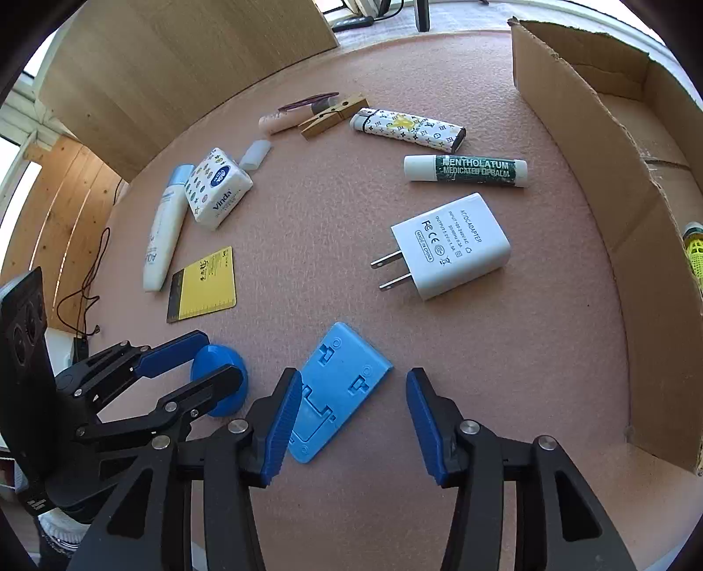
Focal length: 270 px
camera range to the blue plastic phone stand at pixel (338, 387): 13.2 centimeters
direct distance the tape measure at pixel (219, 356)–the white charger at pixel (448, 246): 14.9 centimeters
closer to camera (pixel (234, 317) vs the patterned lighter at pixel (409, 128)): the patterned lighter at pixel (409, 128)
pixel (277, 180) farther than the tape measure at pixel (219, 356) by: 3.3 centimeters
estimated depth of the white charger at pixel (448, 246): 10.9 centimeters
